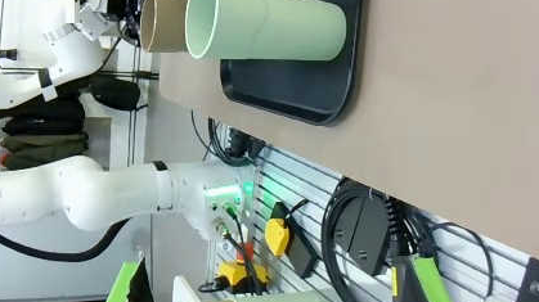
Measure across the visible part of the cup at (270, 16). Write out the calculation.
True size ≈ 17.4 cm
Endpoints: (185, 15), (345, 17)
Size in the image = sqrt((345 - 185)^2 + (17 - 15)^2) = 160 px
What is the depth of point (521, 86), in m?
0.31
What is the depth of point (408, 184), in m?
0.42
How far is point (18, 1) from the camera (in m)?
3.54
